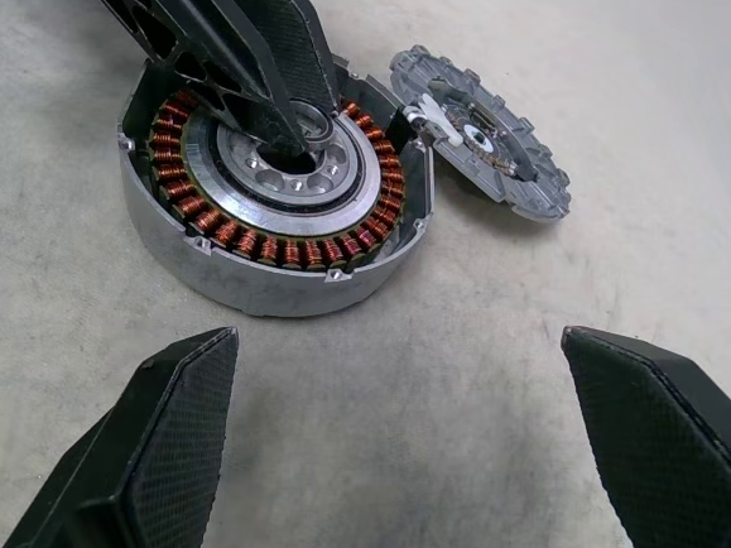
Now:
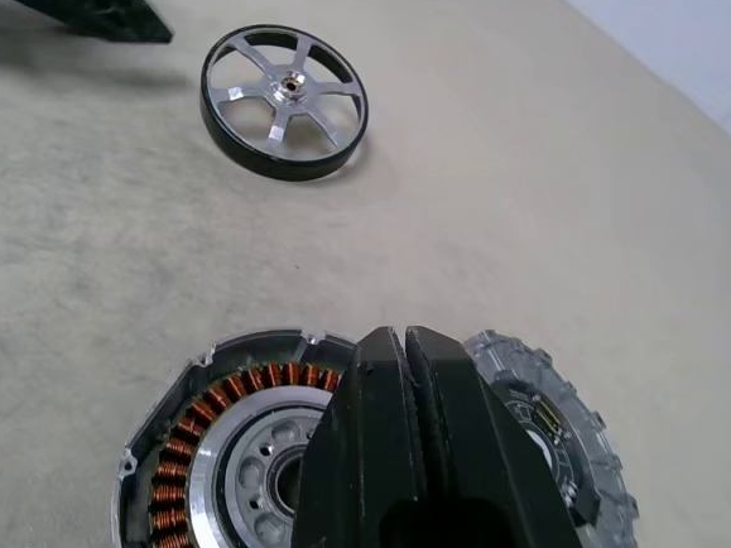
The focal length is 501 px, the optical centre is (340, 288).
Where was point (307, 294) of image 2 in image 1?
hidden
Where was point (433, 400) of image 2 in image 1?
on the gripper
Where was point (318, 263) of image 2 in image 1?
hidden
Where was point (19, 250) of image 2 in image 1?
out of view
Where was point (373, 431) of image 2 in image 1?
on the gripper
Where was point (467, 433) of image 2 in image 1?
on the gripper
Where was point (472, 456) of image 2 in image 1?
on the gripper
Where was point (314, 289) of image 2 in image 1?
hidden
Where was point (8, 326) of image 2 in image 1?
out of view
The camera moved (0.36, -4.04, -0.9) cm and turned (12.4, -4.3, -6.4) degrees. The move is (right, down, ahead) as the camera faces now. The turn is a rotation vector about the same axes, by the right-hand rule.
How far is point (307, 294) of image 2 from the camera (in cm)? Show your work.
In image 1: hidden, so can't triangulate
Estimated depth ≈ 20.3 cm
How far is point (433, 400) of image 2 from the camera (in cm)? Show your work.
In image 1: it moves with the camera, so can't triangulate
Estimated depth ≈ 6.9 cm
